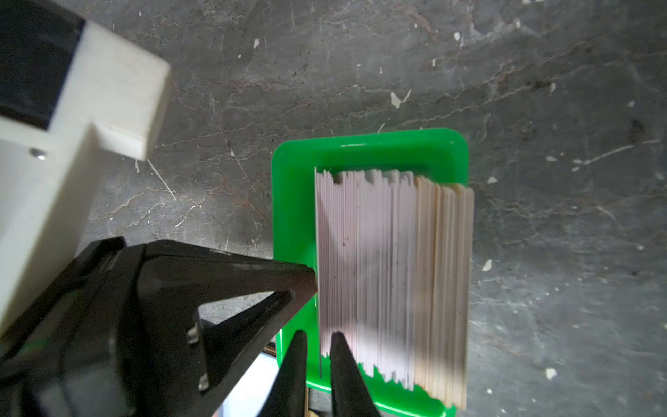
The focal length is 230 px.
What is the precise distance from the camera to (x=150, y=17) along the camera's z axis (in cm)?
21.0

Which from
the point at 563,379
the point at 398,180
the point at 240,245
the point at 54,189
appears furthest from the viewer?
the point at 240,245

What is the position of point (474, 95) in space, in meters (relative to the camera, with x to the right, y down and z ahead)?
(0.086, -0.059, 0.129)

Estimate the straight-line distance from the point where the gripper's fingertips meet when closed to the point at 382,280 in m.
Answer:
0.04

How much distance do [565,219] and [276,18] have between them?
211 mm

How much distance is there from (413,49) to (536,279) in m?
0.14

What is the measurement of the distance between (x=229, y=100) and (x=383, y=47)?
120mm

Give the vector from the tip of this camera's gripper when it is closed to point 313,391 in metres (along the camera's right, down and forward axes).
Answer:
(-0.003, 0.082, 0.087)

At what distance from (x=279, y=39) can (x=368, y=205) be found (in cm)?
13.9

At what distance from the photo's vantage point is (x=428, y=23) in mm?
134

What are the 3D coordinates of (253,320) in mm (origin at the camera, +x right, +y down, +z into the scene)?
(-34, 54, 120)

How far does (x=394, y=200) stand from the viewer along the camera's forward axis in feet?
0.33

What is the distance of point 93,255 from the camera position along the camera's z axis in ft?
0.33

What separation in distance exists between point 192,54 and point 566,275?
0.29m

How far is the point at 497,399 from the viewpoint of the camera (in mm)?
138

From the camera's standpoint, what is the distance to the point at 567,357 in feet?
0.41

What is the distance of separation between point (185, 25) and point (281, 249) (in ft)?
0.65

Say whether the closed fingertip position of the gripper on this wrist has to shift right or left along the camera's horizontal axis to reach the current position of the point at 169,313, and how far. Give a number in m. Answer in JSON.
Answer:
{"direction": "left", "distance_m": 0.051}

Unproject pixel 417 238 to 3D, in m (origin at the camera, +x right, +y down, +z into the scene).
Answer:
(0.041, 0.011, 0.097)

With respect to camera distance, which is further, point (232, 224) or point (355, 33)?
point (232, 224)

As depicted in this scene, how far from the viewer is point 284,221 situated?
0.448ft

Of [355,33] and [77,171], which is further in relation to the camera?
[355,33]

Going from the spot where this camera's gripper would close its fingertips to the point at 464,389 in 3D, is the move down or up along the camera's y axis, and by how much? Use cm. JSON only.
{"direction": "down", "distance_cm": 1.8}

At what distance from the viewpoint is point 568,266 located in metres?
0.12

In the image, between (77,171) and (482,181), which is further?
(482,181)

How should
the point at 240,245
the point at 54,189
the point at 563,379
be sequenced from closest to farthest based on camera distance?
1. the point at 54,189
2. the point at 563,379
3. the point at 240,245

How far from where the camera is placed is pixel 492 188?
0.13m
